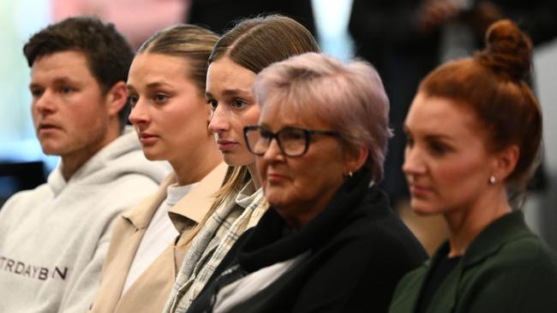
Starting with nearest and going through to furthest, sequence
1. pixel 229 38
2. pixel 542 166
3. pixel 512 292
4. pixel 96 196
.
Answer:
pixel 512 292 → pixel 229 38 → pixel 96 196 → pixel 542 166

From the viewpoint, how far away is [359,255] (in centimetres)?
513

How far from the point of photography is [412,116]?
4.92 metres

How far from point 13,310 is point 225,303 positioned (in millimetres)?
2904

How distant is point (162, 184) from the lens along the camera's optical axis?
25.8 ft

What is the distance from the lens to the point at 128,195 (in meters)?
8.39

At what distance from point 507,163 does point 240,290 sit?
0.92 metres

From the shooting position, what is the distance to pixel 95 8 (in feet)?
49.2

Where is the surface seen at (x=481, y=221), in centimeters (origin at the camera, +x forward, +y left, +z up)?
(488, -37, -12)

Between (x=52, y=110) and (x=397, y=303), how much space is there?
3667 millimetres

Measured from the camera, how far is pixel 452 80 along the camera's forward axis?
484 cm

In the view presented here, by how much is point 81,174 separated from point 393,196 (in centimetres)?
311

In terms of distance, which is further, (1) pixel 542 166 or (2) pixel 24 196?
(1) pixel 542 166

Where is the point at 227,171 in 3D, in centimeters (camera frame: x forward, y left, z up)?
(699, 13, -4)

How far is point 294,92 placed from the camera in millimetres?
5359

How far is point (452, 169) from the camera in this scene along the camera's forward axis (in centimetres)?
480

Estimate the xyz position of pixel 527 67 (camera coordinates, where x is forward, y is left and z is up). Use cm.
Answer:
(489, -46, 16)

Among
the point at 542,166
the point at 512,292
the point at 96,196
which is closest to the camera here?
the point at 512,292

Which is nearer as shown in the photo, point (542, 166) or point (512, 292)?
point (512, 292)

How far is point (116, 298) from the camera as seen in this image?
734 cm

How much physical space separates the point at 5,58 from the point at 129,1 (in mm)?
1907

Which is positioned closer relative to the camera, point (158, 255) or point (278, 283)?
point (278, 283)

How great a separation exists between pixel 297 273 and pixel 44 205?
3.81 m
